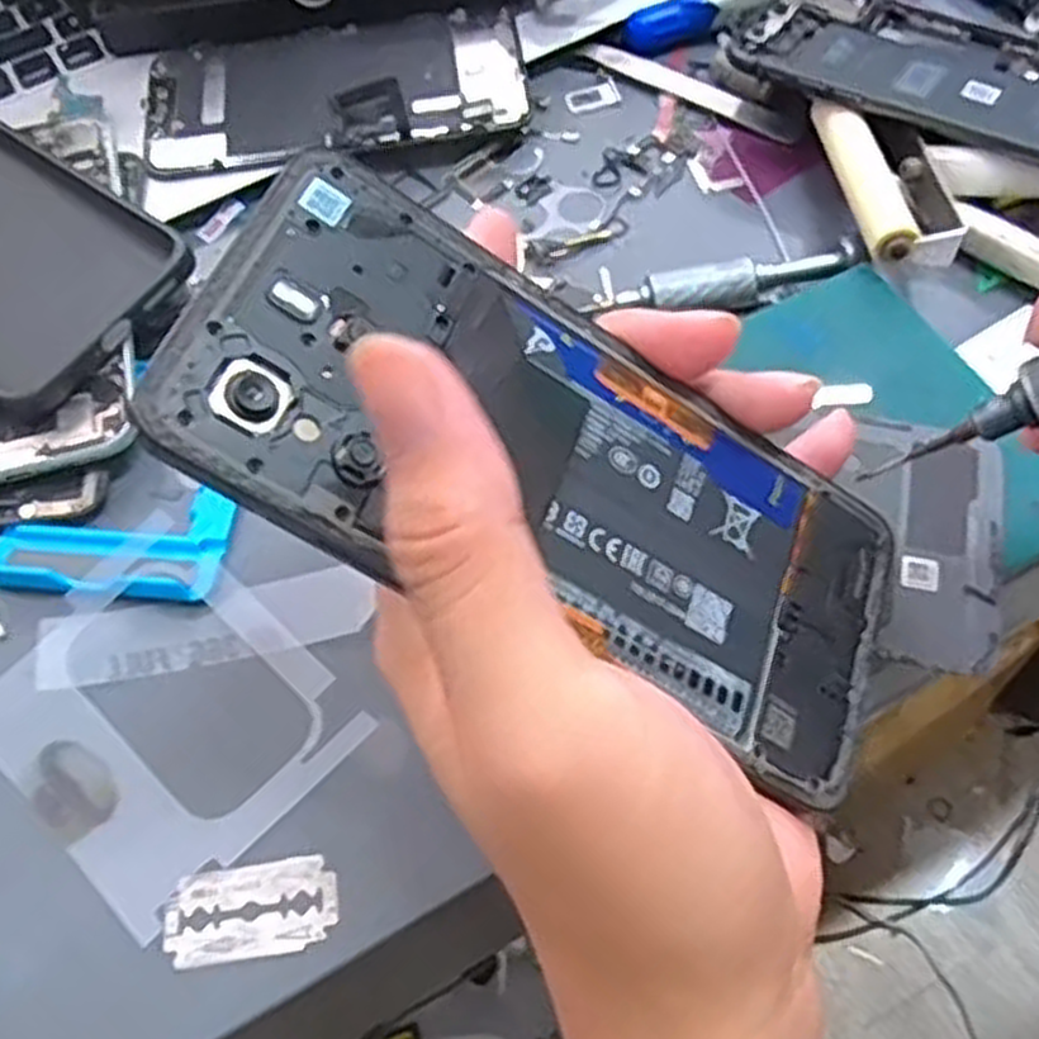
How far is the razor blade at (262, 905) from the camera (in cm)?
25.0
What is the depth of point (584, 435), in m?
0.207
